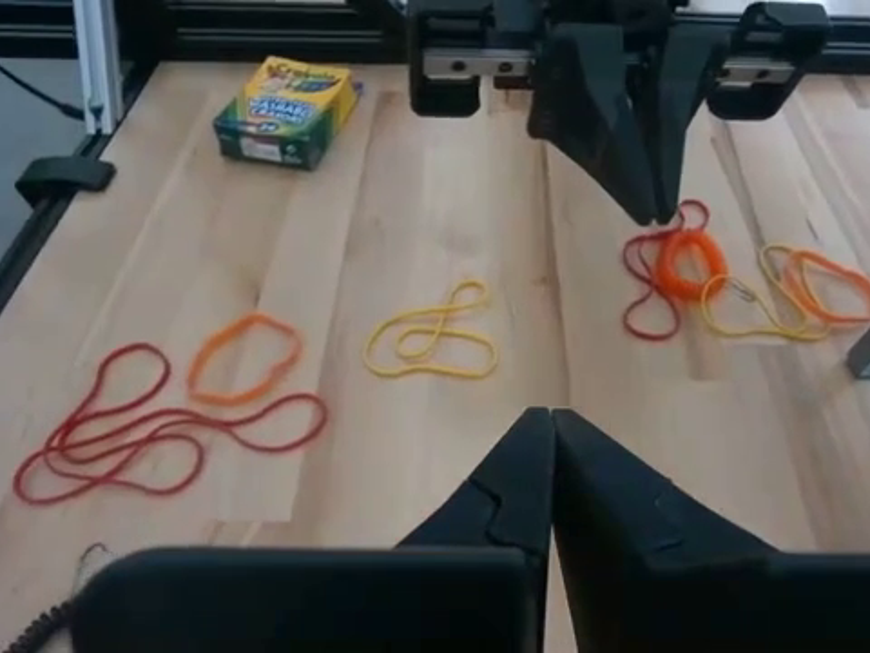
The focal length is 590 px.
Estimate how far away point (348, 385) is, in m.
0.323
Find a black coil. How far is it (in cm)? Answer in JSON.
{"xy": [49, 623], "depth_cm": 24.6}
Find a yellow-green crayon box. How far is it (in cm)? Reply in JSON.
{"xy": [280, 124], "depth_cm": 42.6}
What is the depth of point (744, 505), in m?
0.289
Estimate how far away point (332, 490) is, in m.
0.287
